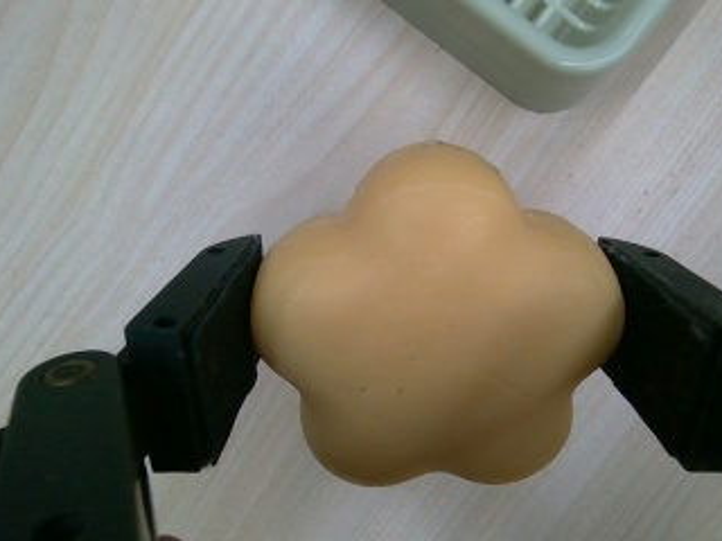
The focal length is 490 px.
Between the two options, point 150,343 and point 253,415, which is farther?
point 253,415

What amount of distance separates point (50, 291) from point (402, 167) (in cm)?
16.1

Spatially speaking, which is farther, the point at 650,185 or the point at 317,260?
the point at 650,185

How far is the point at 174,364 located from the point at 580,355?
0.059 meters

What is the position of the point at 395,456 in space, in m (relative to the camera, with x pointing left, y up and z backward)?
(-0.006, -0.029, -0.076)

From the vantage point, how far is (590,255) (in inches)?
2.94

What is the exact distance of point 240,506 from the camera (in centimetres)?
17.9

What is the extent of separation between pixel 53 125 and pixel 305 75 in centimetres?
9.1

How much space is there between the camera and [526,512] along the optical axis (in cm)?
17.2

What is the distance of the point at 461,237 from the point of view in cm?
6.9

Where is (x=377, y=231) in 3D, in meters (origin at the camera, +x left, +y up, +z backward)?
(-0.003, 0.006, -0.071)

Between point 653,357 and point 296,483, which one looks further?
point 296,483

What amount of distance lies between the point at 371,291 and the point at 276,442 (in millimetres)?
126

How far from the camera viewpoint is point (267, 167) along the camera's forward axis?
6.91 inches

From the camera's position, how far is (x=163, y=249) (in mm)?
179

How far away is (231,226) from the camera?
6.96 inches

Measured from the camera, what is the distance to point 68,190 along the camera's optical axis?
0.593ft
